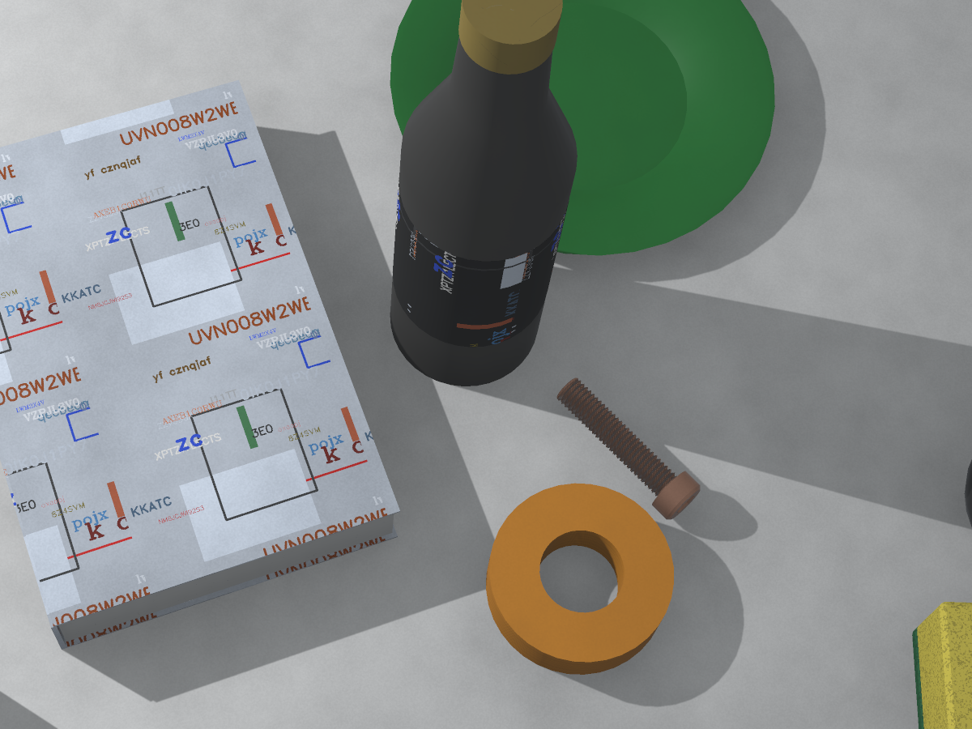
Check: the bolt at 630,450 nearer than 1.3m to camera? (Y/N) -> Y
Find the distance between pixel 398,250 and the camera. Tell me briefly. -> The estimated depth of pixel 398,250 from the camera is 0.730m.
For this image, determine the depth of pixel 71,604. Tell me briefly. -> Pixel 71,604 appears at a camera distance of 0.716m.
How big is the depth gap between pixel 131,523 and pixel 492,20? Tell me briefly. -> The distance from the camera to pixel 131,523 exceeds that to pixel 492,20 by 0.140m.
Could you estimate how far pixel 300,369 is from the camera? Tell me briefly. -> From the lens, pixel 300,369 is about 0.757m away.
